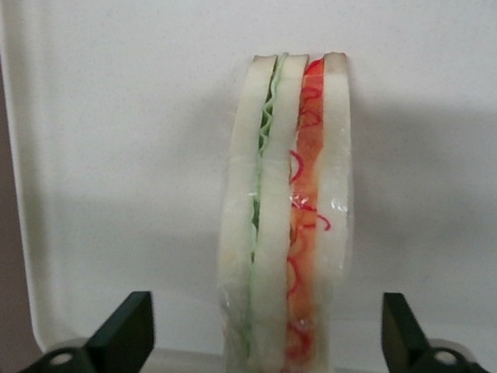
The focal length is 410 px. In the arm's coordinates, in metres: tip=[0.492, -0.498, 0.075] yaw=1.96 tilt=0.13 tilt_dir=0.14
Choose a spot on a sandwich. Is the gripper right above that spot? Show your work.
Sandwich: pixel (286, 239)
Going straight down, the gripper lands at: (270, 301)
Gap right in the image ≈ 0.007 m
Gap up in the image ≈ 0.027 m
Image right, in the arm's axes = (cos(yaw), sin(yaw)) = (cos(1.96), sin(1.96)) = (-0.379, 0.925)
Image up, in the arm's axes = (-sin(yaw), cos(yaw)) = (-0.925, -0.379)
Move = gap right × image right + gap up × image up = 0.007 × (-0.379, 0.925) + 0.027 × (-0.925, -0.379) = (-0.028, -0.004) m
Goal = tip + move = (0.492, -0.498) + (-0.028, -0.004) = (0.464, -0.502) m
Length of the move = √((-0.028)² + (-0.004)²) = 0.028 m
Lined up (within 0.02 m)? 0.028 ≥ 0.02, so no
